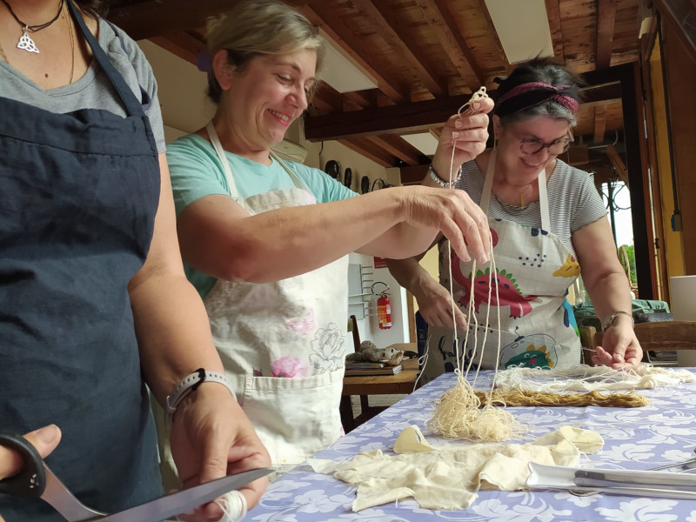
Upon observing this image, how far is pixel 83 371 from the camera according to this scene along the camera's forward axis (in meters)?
0.77

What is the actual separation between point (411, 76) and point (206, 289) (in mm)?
5841

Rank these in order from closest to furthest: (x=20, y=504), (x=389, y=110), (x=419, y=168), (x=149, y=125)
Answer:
1. (x=20, y=504)
2. (x=149, y=125)
3. (x=389, y=110)
4. (x=419, y=168)

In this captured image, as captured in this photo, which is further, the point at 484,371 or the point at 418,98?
the point at 418,98

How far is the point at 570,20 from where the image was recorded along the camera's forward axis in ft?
18.1

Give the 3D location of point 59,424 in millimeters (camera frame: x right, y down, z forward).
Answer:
(-364, 207, 756)

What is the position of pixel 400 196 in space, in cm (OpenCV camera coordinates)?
(10, -12, 112)

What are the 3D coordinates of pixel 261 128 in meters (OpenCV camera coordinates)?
(-0.22, -0.33, 1.49)

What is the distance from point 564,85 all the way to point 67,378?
1.79 m

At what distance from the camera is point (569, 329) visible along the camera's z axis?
2043 mm

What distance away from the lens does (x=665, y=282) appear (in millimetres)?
5820

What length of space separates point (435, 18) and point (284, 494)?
4.82 meters

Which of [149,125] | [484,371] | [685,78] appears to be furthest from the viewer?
[685,78]

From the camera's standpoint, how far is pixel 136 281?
0.93 m

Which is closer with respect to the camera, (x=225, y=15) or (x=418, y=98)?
(x=225, y=15)

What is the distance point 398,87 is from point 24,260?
21.4ft

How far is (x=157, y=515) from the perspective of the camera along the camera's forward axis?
57 centimetres

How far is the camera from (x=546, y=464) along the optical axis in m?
0.87

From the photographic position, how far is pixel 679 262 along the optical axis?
5305mm

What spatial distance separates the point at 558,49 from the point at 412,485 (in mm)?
6241

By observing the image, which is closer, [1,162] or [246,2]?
[1,162]

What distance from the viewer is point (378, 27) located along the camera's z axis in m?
5.04

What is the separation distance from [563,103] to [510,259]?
1.79 ft
